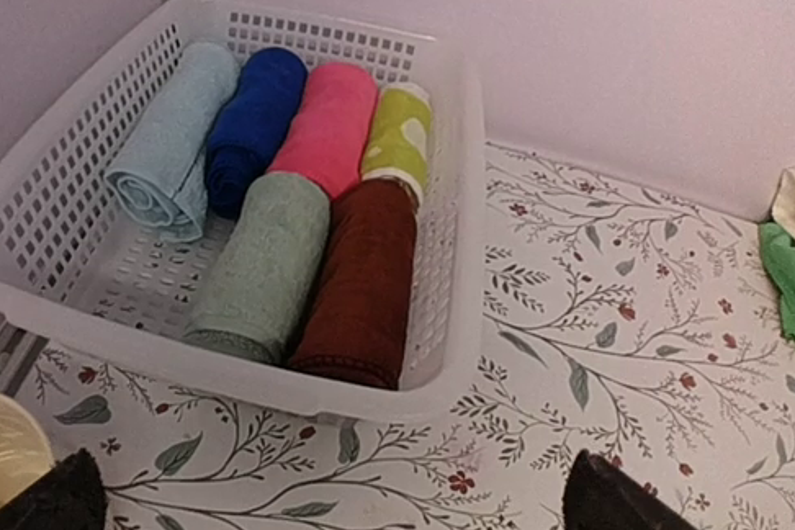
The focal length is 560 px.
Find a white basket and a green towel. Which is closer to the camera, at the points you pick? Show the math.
White basket: at (41, 247), depth ≈ 30.1 cm
Green towel: at (246, 316), depth ≈ 26.8 cm
Depths: 26.8 < 30.1
Closer: green towel
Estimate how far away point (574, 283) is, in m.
0.405
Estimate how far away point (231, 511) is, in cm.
26.1
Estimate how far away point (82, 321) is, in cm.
21.5
